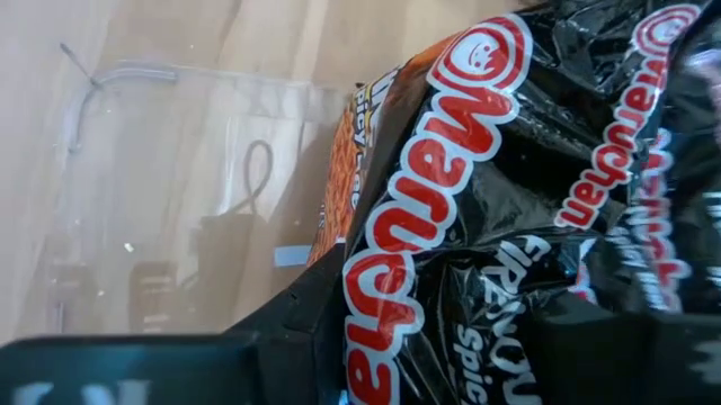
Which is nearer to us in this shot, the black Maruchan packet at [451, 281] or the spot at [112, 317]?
black Maruchan packet at [451, 281]
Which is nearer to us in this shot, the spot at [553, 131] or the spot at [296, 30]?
spot at [553, 131]
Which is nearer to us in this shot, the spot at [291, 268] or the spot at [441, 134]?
spot at [441, 134]
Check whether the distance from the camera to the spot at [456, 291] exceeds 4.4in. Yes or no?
No.
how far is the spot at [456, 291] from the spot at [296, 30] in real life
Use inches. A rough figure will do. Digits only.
7
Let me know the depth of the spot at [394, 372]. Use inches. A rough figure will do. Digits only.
3
